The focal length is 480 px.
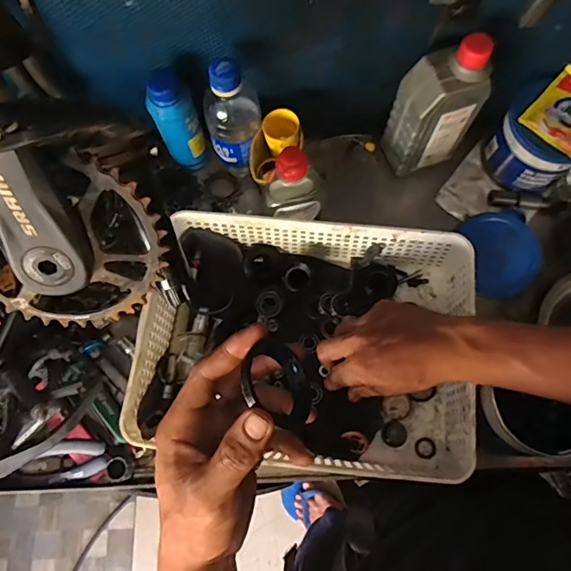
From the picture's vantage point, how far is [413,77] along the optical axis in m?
0.493

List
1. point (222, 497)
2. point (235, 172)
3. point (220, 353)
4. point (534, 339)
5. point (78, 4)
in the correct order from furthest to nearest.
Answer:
point (235, 172)
point (78, 4)
point (534, 339)
point (220, 353)
point (222, 497)

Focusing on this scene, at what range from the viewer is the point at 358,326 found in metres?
0.463

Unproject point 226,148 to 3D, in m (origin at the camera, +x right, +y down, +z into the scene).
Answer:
(-0.068, -0.158, 0.550)

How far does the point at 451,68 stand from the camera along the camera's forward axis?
47.0 centimetres

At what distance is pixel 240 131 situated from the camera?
52.1 cm

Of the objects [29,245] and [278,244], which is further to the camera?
[278,244]

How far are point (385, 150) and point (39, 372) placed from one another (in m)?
0.484

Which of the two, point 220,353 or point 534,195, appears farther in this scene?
point 534,195

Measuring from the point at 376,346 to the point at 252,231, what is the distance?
19.5cm

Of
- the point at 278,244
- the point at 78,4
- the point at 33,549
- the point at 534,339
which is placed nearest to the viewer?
the point at 534,339

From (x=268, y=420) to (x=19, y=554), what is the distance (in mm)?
1340

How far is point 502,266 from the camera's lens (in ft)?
1.893

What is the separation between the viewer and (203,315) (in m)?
0.543

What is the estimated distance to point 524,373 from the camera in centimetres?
38.9

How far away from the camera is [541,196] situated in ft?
1.946

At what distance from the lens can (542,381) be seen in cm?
38.3

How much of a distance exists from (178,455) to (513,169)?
504 mm

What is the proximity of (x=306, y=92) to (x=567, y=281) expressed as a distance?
0.374 meters

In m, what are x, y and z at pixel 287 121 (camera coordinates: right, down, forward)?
(0.002, -0.184, 0.532)

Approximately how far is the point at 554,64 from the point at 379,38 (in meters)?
0.210

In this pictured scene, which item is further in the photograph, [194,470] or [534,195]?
[534,195]

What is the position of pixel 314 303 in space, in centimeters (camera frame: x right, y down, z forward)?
(3.4, 2.1, 55.9)
